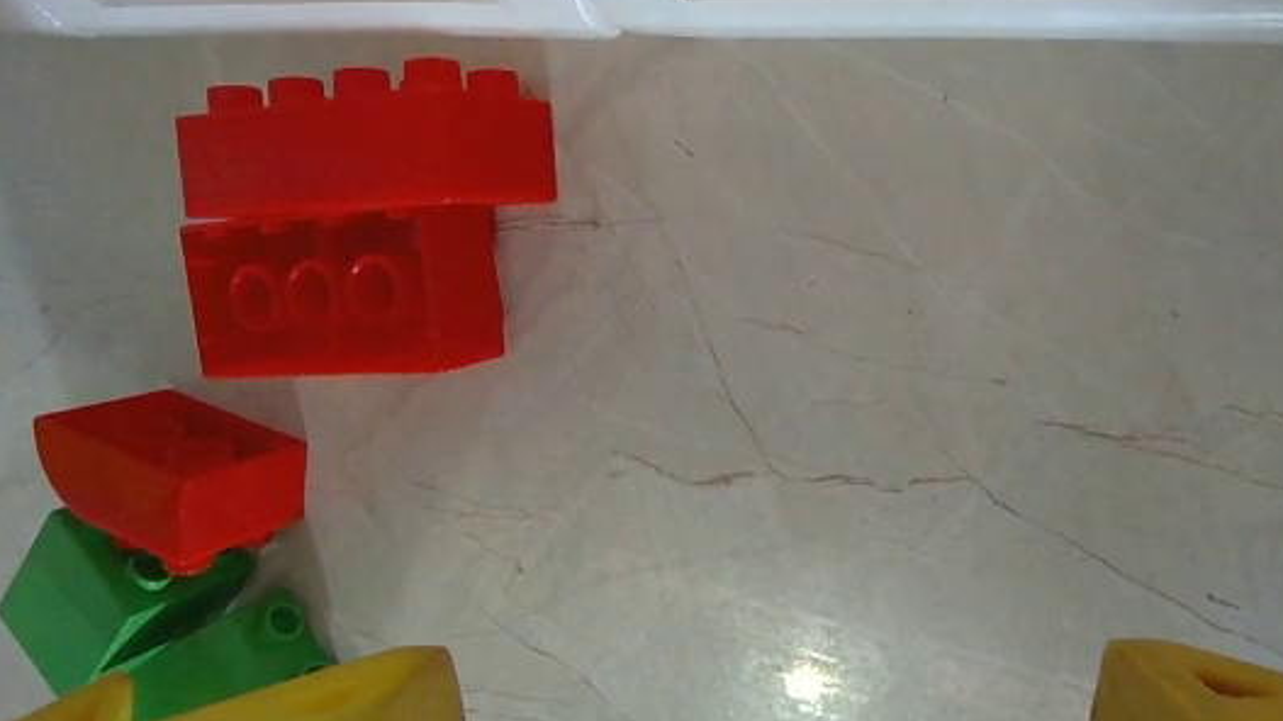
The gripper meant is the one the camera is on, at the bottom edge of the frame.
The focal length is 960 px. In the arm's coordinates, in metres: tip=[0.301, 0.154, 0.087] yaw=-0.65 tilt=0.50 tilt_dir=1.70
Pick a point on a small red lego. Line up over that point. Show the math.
Small red lego: pixel (373, 291)
Where the gripper would land: (935, 495)
Gap right in the image ≈ -0.102 m
Gap up in the image ≈ 0.035 m
Image right, in the arm's axes = (cos(yaw), sin(yaw)) = (cos(-0.65), sin(-0.65)) = (0.796, -0.605)
Image up, in the arm's axes = (-sin(yaw), cos(yaw)) = (0.605, 0.796)
Move = gap right × image right + gap up × image up = -0.102 × (0.796, -0.605) + 0.035 × (0.605, 0.796) = (-0.060, 0.090) m
Target = tip + move = (0.301, 0.154) + (-0.060, 0.090) = (0.241, 0.244) m
Distance to move = √((-0.060)² + 0.090²) = 0.108 m
Lined up before the move (within 0.02 m)? 0.108 ≥ 0.02, so no
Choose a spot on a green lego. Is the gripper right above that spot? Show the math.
Green lego: pixel (86, 607)
Where the gripper would land: (935, 495)
Gap right in the image ≈ -0.183 m
Gap up in the image ≈ -0.035 m
Image right, in the arm's axes = (cos(yaw), sin(yaw)) = (cos(-0.65), sin(-0.65)) = (0.796, -0.605)
Image up, in the arm's axes = (-sin(yaw), cos(yaw)) = (0.605, 0.796)
Move = gap right × image right + gap up × image up = -0.183 × (0.796, -0.605) + (-0.035) × (0.605, 0.796) = (-0.167, 0.083) m
Target = tip + move = (0.301, 0.154) + (-0.167, 0.083) = (0.134, 0.237) m
Distance to move = √((-0.167)² + 0.083²) = 0.186 m
Lined up (within 0.02 m)? 0.186 ≥ 0.02, so no
